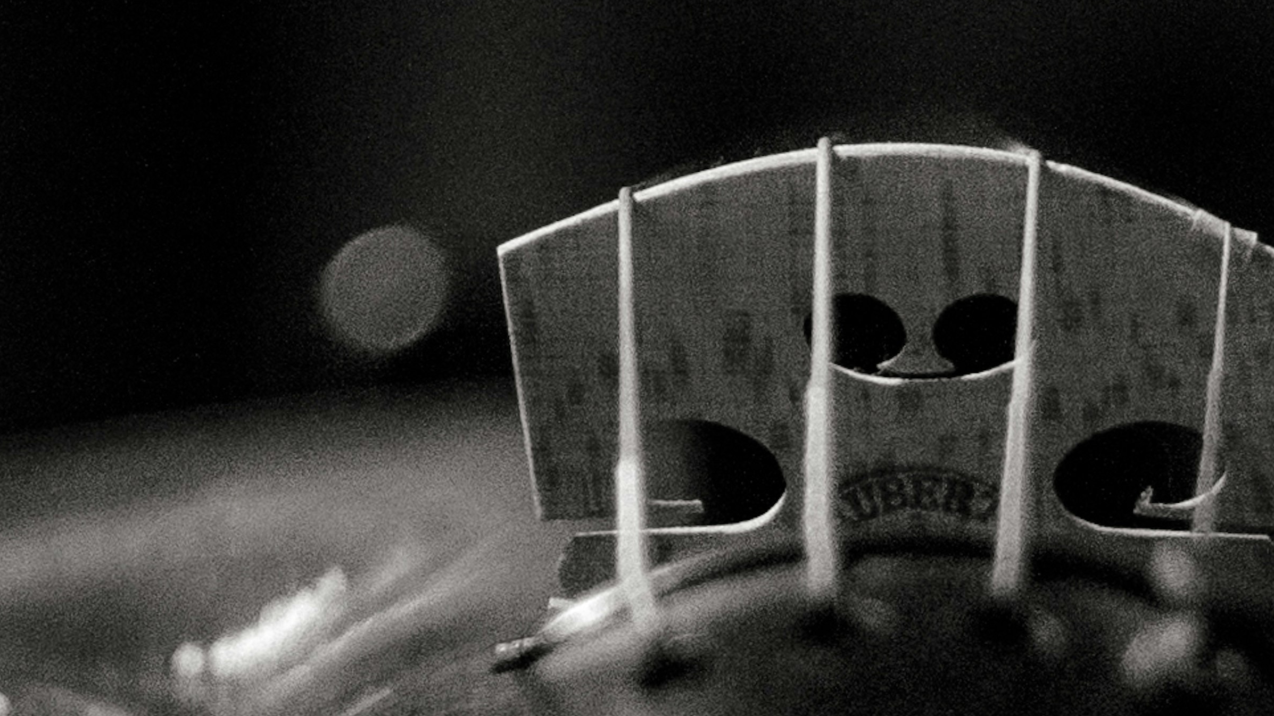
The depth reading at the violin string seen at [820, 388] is 202 millimetres.
